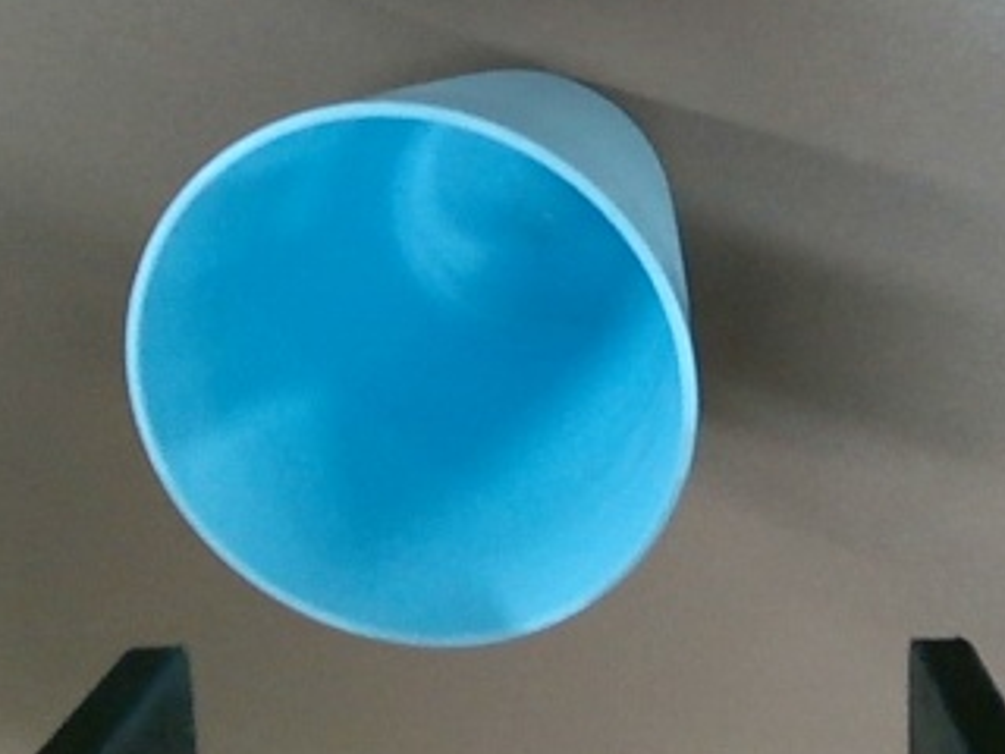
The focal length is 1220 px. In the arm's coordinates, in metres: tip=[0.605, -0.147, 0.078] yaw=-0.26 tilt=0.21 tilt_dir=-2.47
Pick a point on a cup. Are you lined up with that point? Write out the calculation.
Cup: pixel (416, 375)
Where the gripper would land: (629, 398)
Error right in the picture ≈ -0.036 m
Error up in the picture ≈ 0.013 m
Picture right, in the arm's axes = (cos(yaw), sin(yaw)) = (cos(-0.26), sin(-0.26)) = (0.966, -0.257)
Picture up, in the arm's axes = (-sin(yaw), cos(yaw)) = (0.257, 0.966)
Move = error right × picture right + error up × picture up = -0.036 × (0.966, -0.257) + 0.013 × (0.257, 0.966) = (-0.031, 0.022) m
New position = tip + move = (0.605, -0.147) + (-0.031, 0.022) = (0.574, -0.125) m
Distance to move = √((-0.031)² + 0.022²) = 0.038 m
Lined up (within 0.02 m)? 0.038 ≥ 0.02, so no
